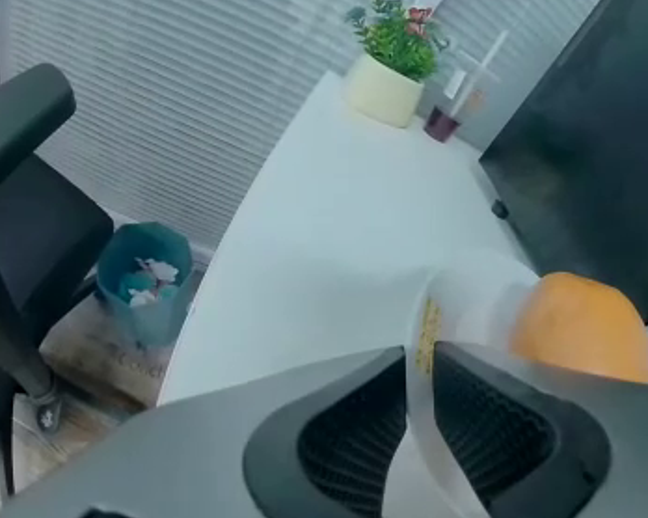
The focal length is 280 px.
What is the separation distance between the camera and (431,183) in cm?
31.2

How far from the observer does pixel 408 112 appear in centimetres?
37.8

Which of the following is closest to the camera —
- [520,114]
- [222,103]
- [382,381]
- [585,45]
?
[382,381]

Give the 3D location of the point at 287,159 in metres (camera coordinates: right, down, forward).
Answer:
(-0.034, -0.083, 0.238)

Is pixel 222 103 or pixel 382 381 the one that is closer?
pixel 382 381

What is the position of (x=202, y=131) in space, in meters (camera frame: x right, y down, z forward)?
(-0.287, -0.268, 0.607)

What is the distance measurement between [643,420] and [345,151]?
29.5cm

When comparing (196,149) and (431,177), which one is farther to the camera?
(196,149)

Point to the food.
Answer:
[580, 327]

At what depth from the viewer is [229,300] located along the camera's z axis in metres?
0.149

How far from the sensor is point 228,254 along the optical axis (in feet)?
0.541

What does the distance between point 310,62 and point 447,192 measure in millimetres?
375

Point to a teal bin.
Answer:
(142, 271)

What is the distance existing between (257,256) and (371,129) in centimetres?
26.5

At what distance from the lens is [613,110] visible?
14.9 centimetres

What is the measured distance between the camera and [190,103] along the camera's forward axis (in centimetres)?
56.2

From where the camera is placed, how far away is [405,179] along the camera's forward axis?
29.3cm

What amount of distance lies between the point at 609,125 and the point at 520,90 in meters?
0.363

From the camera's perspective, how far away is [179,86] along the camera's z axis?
0.537m
